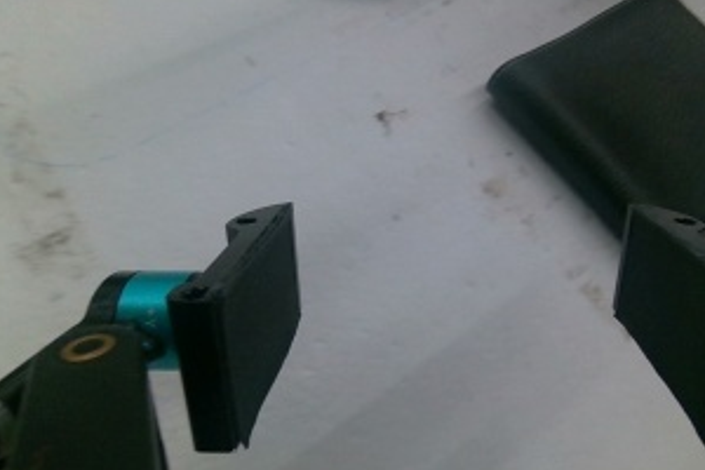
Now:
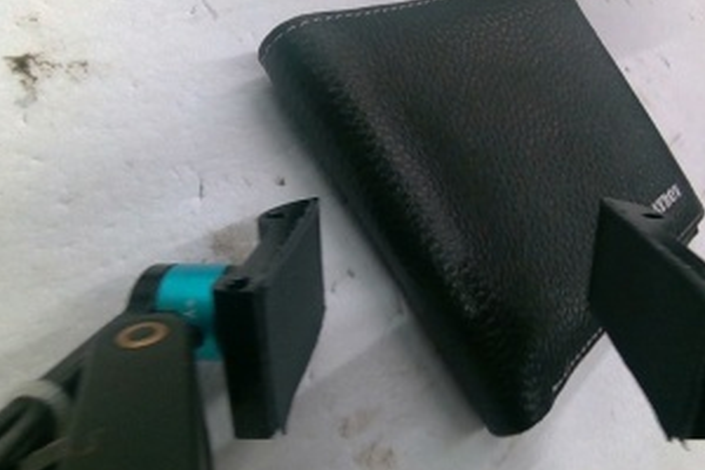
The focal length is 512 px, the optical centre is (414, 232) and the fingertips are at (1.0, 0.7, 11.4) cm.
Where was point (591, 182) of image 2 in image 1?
out of view
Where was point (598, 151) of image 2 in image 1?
out of view
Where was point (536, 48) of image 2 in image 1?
[654, 42]
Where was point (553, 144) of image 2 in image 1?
[676, 102]
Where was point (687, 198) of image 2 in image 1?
out of view
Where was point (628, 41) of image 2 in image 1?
out of view
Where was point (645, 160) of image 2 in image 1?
out of view
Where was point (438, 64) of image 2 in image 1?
[589, 69]
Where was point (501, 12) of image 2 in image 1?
[626, 24]
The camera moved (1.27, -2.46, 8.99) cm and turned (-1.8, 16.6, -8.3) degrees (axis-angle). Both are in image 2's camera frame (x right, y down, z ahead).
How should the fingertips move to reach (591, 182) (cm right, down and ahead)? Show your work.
Same point in image 1: out of view, so can't triangulate
Estimated depth ~ 13.8 cm
Right of the camera = (x - centre x) * depth / focal length = (591 - 414) * 13.8 / 512 = 4.8 cm
Down from the camera = (y - centre y) * depth / focal length = (182 - 232) * 13.8 / 512 = -1.3 cm
Offset = (right, down, depth) - fingertips = (4.8, -1.3, 13.8) - (1.0, 0.7, 11.4) = (3.8, -2.0, 2.4) cm
Is that point where the fingertips would close? no
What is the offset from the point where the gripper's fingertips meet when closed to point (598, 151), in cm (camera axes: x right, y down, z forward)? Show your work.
Same point in image 1: out of view, so can't triangulate
Estimated depth ~ 14.5 cm
Right of the camera = (x - centre x) * depth / focal length = (598 - 414) * 14.5 / 512 = 5.2 cm
Down from the camera = (y - centre y) * depth / focal length = (151 - 232) * 14.5 / 512 = -2.3 cm
Offset = (right, down, depth) - fingertips = (5.2, -2.3, 14.5) - (1.0, 0.7, 11.4) = (4.2, -3.0, 3.1) cm
Is that point where the fingertips would close? no
